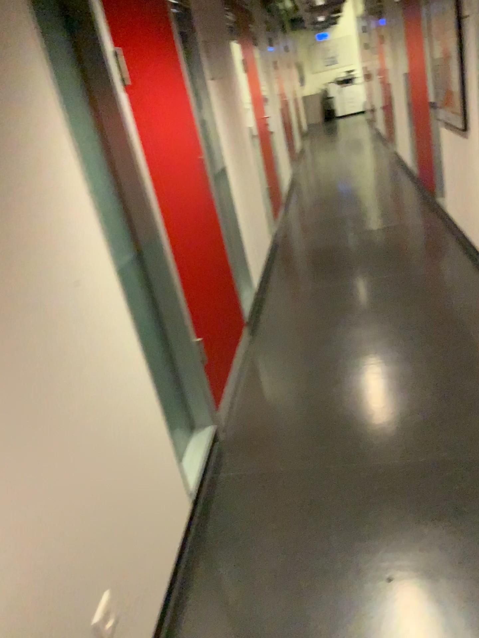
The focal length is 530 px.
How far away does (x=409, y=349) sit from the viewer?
9.10 ft

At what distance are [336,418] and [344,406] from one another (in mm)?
98

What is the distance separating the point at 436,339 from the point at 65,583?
2.22m

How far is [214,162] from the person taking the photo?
10.6 ft

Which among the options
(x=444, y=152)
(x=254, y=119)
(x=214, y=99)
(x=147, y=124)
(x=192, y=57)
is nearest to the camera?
(x=147, y=124)

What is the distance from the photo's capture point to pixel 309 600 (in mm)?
1587

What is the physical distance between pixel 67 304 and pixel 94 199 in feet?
2.10

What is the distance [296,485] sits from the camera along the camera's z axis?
2037 millimetres

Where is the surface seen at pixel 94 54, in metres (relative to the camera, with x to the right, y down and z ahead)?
(-0.48, -0.86, 1.77)

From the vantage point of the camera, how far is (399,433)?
218 centimetres

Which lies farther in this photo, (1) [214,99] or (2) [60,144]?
(1) [214,99]

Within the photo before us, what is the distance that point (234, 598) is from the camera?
1.65m

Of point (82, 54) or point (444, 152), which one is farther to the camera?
point (444, 152)

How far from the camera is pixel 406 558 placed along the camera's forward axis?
1.64 m

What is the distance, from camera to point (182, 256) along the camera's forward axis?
230 cm

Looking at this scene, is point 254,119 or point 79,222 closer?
point 79,222

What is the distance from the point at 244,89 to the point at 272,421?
3334 mm

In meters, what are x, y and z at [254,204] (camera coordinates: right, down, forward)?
(0.14, -0.90, 4.46)

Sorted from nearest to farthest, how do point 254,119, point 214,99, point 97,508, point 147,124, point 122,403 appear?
point 97,508
point 122,403
point 147,124
point 214,99
point 254,119

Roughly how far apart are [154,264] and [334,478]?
3.53ft

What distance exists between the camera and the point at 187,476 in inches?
81.0

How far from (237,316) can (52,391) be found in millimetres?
2098

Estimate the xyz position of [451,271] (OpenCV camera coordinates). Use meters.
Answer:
(1.37, -0.26, 3.41)
